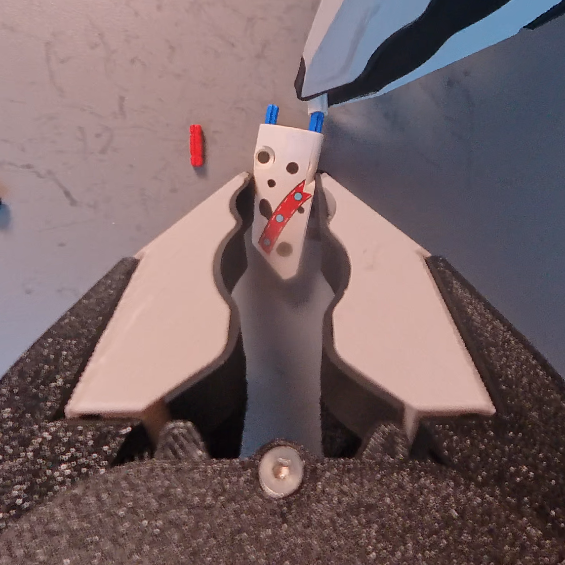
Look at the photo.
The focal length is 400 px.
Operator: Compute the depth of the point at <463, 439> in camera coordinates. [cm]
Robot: It's 6.4 centimetres away.
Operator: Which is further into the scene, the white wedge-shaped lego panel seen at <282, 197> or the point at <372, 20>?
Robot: Farther: the white wedge-shaped lego panel seen at <282, 197>
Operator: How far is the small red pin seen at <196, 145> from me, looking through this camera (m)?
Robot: Approximately 0.142 metres.
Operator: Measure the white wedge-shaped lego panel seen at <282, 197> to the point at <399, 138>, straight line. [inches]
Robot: That's roughly 2.3 inches.
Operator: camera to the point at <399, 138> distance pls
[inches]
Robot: Depth: 6.2 inches.
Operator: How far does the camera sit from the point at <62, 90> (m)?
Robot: Close to 0.136 metres.
